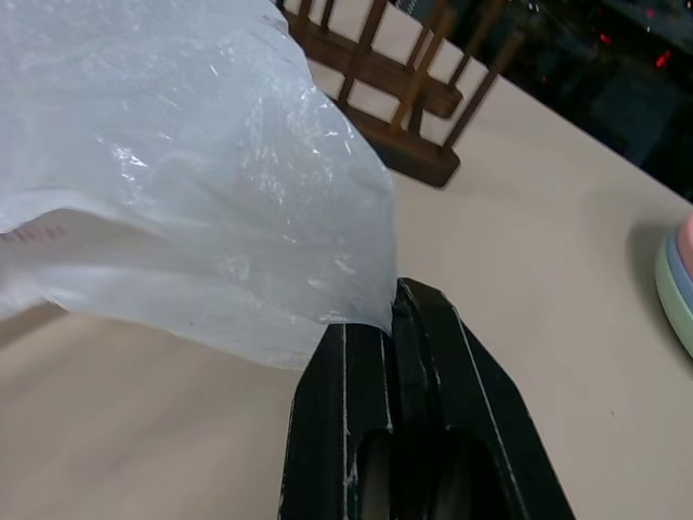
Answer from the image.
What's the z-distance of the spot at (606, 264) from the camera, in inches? 11.8 in
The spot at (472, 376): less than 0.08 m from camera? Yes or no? yes
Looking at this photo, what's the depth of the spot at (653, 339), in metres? 0.261 m
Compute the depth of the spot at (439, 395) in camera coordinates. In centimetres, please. 6.0 cm
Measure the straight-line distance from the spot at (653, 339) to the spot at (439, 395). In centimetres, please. 27.1 cm
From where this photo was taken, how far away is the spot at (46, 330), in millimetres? 145 mm
